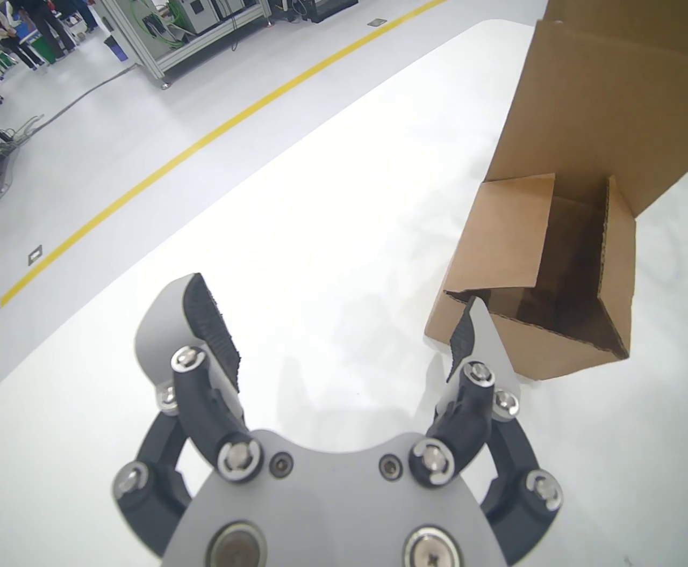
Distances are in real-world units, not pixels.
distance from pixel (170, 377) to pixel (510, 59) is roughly 515 millimetres
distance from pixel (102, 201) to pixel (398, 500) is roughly 2240 millimetres
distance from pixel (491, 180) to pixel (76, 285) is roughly 1913 millimetres
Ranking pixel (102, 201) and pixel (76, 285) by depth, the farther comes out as pixel (102, 201).
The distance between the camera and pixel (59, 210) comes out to 1669 millimetres.
